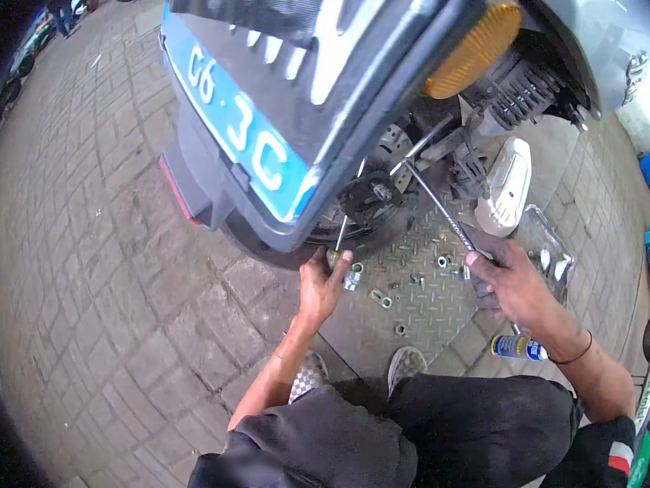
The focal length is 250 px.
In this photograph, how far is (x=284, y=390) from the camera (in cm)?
35.8

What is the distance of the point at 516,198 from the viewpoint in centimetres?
59.3

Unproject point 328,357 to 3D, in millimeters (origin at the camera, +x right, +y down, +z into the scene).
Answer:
(4, 265, 546)

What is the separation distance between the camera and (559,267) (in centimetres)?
62.7

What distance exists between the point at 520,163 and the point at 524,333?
0.747m

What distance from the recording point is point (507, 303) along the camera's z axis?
0.188m

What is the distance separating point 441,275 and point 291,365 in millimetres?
459

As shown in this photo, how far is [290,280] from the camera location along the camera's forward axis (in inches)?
22.91

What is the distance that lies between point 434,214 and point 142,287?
837mm

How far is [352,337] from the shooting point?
56.2 centimetres

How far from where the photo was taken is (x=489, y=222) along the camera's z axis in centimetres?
60.5

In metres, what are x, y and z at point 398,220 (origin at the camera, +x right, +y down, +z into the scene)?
(0.152, -0.050, 0.506)

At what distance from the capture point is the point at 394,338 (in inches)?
22.33

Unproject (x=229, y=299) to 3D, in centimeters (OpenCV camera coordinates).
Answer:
(-23.1, 13.2, 56.1)

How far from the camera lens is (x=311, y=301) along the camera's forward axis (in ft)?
1.303
